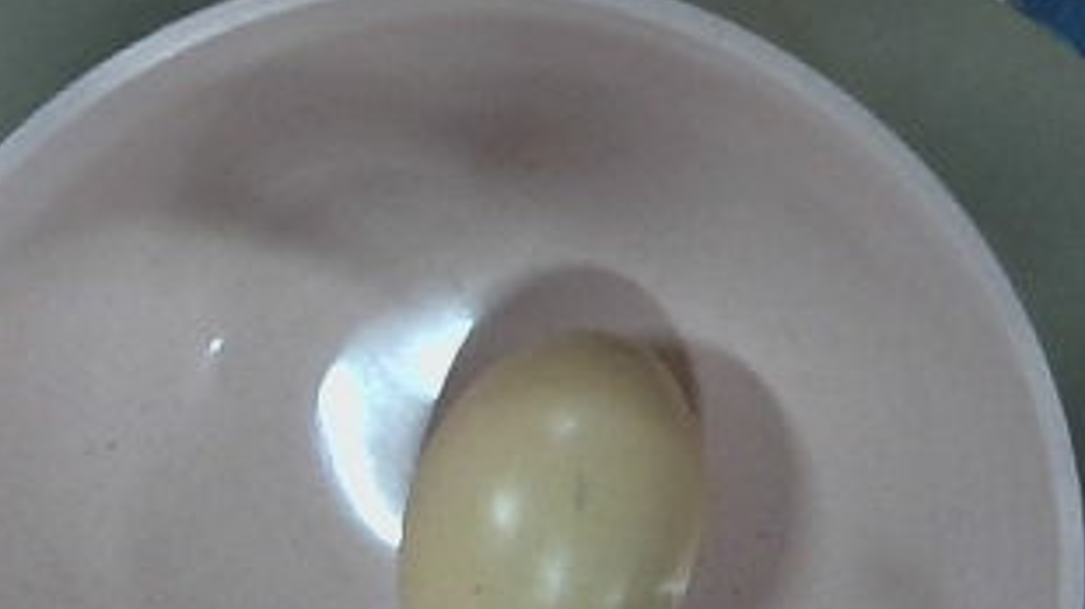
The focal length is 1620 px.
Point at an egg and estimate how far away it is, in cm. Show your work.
Position in the image: (554, 523)
Edge pixels: (411, 497), (690, 567)
Apparent span = sqrt((690 - 411)^2 + (567 - 497)^2) = 288 px
True span: about 4.0 cm
Depth = focal length * true span / apparent span = 1620 * 4.0 / 288 = 22.5 cm
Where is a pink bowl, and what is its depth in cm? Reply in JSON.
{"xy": [155, 365], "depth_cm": 23.4}
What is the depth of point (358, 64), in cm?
20.7
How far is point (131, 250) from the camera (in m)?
0.218
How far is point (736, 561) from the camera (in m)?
0.248
